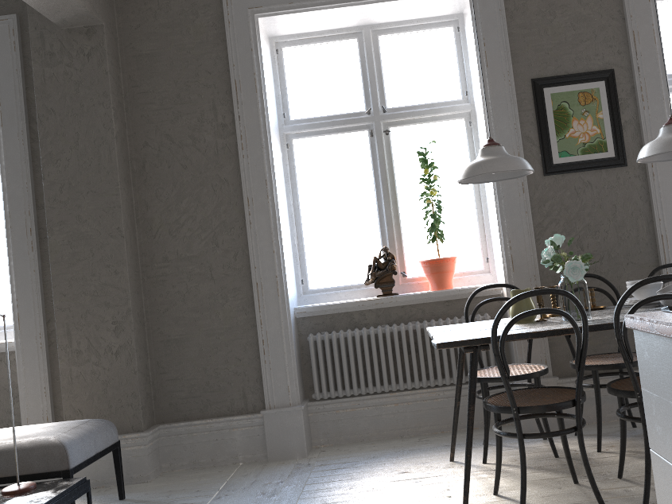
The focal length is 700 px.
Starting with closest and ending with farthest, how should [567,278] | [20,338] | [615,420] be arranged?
1. [567,278]
2. [615,420]
3. [20,338]

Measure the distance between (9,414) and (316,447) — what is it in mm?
2028

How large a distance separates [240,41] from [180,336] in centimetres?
189

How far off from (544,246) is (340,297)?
1.38 meters

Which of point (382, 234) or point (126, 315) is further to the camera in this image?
point (382, 234)

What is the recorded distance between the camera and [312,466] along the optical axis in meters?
4.11

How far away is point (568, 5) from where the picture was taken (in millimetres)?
4320

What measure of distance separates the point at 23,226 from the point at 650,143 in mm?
3714

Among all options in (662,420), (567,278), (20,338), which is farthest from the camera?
(20,338)

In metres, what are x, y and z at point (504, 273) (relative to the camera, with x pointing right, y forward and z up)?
(1.04, 4.30, -0.14)

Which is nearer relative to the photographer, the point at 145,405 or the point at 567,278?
the point at 567,278

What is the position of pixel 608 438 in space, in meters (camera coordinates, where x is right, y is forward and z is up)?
(1.51, 3.83, -1.03)

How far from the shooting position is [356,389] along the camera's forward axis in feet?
14.7

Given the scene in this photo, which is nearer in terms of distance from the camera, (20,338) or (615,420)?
(615,420)

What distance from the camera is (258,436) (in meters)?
4.40

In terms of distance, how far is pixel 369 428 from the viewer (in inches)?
179

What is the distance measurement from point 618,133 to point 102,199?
125 inches

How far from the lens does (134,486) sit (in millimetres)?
4187

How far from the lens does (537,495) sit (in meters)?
3.08

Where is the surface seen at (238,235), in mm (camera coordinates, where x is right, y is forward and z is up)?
(-605, 4466, 103)

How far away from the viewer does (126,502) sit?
3.89 meters

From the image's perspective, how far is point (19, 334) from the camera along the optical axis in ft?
14.9

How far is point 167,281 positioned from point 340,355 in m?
1.19
